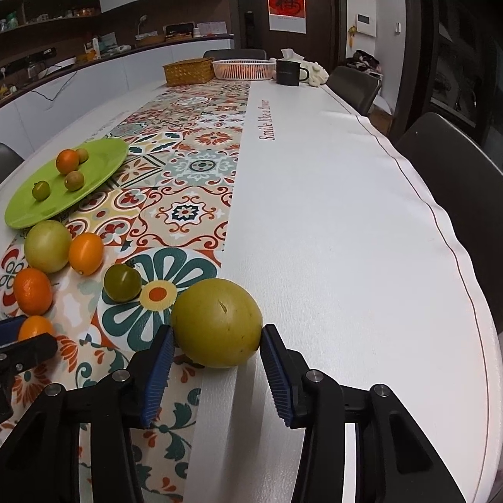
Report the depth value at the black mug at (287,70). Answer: approx. 57 cm
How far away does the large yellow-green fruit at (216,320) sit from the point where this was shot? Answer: approx. 10 cm
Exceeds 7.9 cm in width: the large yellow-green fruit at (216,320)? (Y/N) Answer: N
